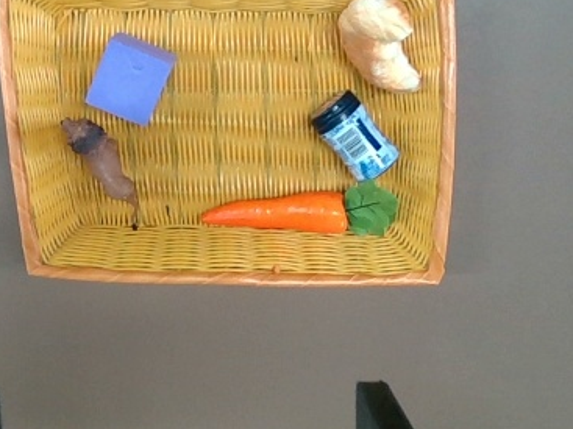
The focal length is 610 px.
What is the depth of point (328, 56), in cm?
57.3
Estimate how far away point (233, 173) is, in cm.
60.4
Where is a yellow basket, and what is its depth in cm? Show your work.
Location: (250, 30)
Edges: (6, 126), (452, 123)
Size in pixels = sqrt((452 - 6)^2 + (126 - 123)^2) = 446 px
True size: about 39.3 cm
Depth = focal length * true size / size in pixels = 610 * 39.3 / 446 = 53.8 cm
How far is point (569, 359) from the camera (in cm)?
62.6
